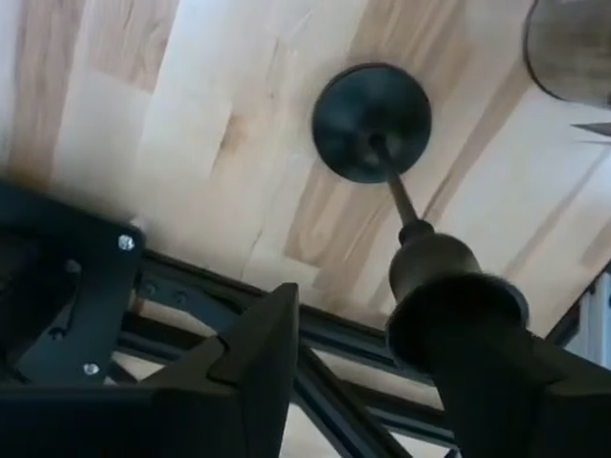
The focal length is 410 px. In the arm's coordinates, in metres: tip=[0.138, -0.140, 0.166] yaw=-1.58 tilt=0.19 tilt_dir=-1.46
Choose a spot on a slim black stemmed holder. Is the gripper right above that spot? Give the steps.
Slim black stemmed holder: at (369, 104)
Where the gripper would land: (296, 184)
Gap right in the image ≈ 0.040 m
Gap up in the image ≈ 0.047 m
Image right, in the arm's axes = (cos(yaw), sin(yaw)) = (cos(-1.58), sin(-1.58)) = (-0.009, -1.000)
Image up, in the arm's axes = (-sin(yaw), cos(yaw)) = (1.000, -0.009)
Move = gap right × image right + gap up × image up = 0.040 × (-0.009, -1.000) + 0.047 × (1.000, -0.009) = (0.047, -0.040) m
Goal = tip + move = (0.138, -0.140) + (0.047, -0.040) = (0.185, -0.180) m
Length of the move = √(0.047² + (-0.040)²) = 0.062 m
Lined up (within 0.02 m)? 0.062 ≥ 0.02, so no
